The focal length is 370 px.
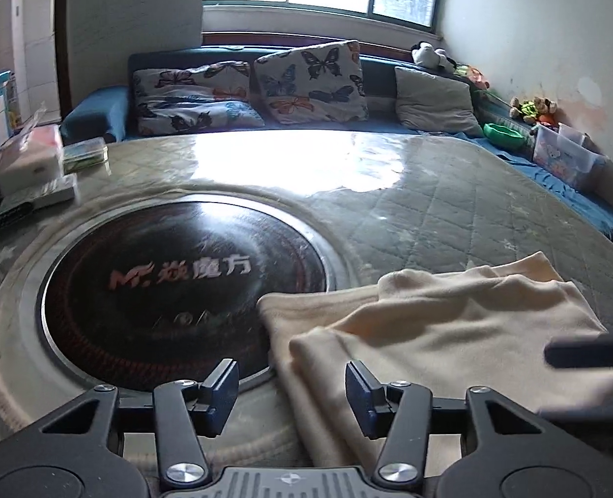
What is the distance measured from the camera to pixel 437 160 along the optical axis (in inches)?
22.04

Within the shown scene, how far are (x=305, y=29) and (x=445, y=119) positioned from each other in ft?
4.151

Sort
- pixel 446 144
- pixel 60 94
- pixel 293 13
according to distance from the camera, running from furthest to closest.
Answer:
pixel 293 13
pixel 60 94
pixel 446 144

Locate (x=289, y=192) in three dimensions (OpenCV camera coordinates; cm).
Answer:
(-1.8, -6.1, 39.3)

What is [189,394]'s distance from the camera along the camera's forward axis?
0.094 meters

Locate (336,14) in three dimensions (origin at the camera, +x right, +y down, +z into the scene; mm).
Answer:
(254, -1842, 2416)

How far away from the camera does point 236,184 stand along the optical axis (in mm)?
401

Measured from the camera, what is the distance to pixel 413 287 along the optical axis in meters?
0.250

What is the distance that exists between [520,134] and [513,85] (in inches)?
21.36

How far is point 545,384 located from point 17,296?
38.7 centimetres

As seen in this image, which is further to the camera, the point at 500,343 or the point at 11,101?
the point at 11,101

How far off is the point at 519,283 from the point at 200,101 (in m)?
1.667

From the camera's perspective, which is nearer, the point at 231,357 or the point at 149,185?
the point at 231,357

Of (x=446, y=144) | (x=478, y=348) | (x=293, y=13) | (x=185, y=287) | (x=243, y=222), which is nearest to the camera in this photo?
(x=478, y=348)

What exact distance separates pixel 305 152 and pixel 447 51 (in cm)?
300.0

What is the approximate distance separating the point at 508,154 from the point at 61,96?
257.0 cm

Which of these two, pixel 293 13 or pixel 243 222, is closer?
pixel 243 222

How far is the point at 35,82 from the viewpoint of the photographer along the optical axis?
294.7cm

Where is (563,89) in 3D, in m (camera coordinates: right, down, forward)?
(1.652, -1.062, 1.746)

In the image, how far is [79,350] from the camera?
0.635 ft

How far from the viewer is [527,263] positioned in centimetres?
30.2

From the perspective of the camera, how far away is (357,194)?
15.97 inches

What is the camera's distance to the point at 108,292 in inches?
9.48
